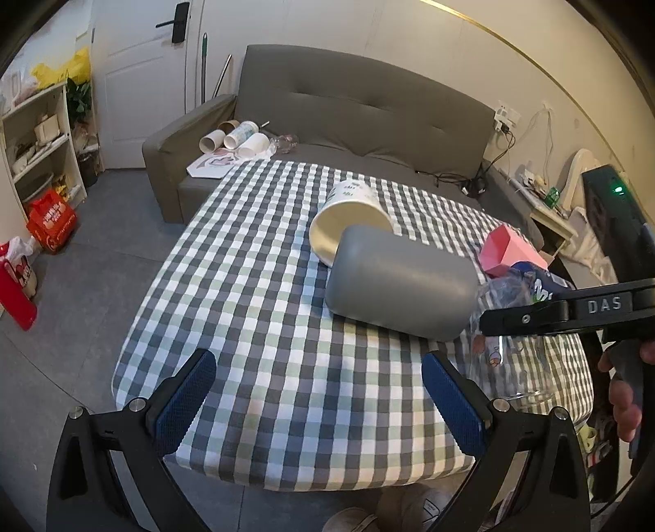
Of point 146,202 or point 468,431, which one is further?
point 146,202

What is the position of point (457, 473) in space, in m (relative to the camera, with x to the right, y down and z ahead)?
(0.110, 0.152, 0.130)

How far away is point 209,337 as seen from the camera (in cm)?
16.5

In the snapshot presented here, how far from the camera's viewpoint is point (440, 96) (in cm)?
76.9

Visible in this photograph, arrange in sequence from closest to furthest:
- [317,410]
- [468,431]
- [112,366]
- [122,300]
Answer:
[468,431] → [317,410] → [112,366] → [122,300]

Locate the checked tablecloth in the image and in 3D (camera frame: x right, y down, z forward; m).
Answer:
(266, 327), at (-0.037, 0.035, 0.180)

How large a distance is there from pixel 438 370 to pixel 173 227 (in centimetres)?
113.8

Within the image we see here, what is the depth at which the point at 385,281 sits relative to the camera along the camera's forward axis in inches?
6.02

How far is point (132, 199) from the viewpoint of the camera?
1049 millimetres

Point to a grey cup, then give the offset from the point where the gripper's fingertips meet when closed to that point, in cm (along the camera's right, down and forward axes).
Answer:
(399, 282), offset (5.2, -3.3, 2.2)

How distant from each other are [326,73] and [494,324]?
1.090 metres

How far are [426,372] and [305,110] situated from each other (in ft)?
3.574

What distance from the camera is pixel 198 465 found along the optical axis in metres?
0.108

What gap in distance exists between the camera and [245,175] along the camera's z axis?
31.9cm

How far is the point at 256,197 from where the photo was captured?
0.285m

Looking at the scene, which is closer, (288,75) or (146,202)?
(288,75)

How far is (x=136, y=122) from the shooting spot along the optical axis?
0.988 meters

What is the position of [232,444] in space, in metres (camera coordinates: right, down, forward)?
(-0.051, 0.099, 0.122)

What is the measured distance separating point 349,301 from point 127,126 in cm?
175.2

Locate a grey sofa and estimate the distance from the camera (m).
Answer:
(348, 114), 0.882 m
